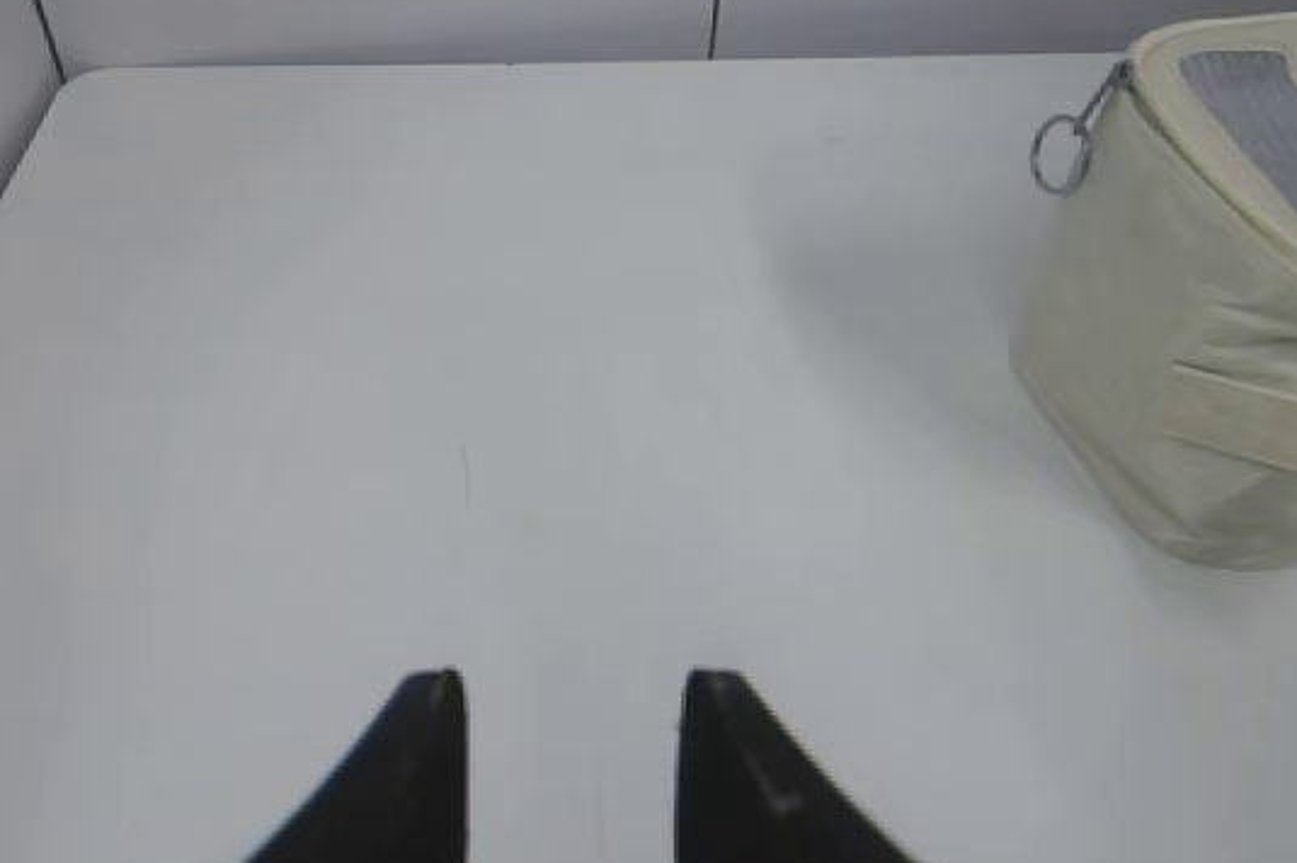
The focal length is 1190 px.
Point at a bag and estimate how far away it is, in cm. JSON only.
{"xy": [1164, 347], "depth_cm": 42.6}
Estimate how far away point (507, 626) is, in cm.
45.2
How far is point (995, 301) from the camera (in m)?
0.581
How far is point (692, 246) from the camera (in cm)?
62.2
